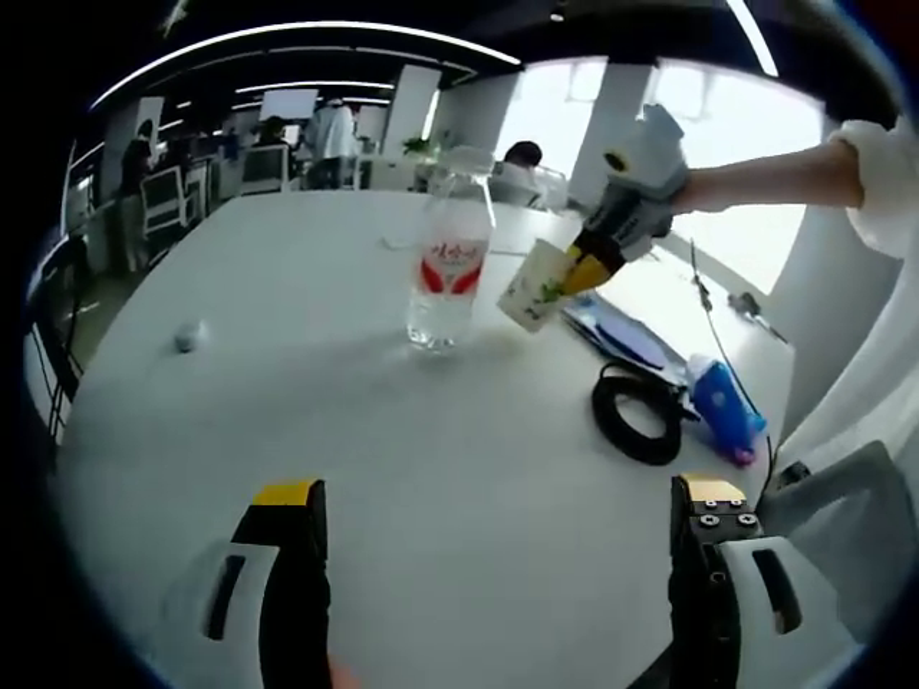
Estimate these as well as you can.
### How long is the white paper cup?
Around 8.3 cm

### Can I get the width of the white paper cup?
Around 5.3 cm

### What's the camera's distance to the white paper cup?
Around 28.8 cm

